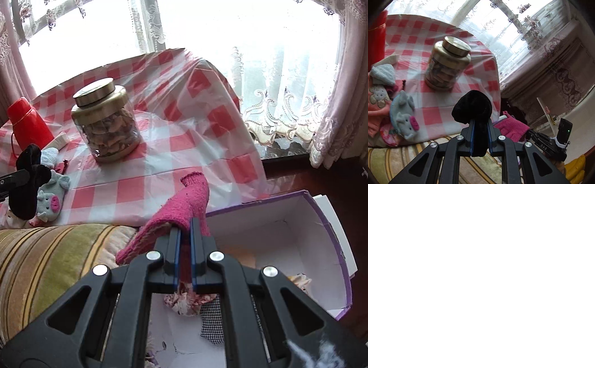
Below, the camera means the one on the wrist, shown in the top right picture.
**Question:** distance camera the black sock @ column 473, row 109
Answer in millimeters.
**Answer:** 110

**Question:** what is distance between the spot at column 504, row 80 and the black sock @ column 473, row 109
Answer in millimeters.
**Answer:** 1234

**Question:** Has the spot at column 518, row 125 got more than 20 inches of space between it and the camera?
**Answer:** No

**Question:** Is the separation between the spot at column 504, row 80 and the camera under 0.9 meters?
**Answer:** No

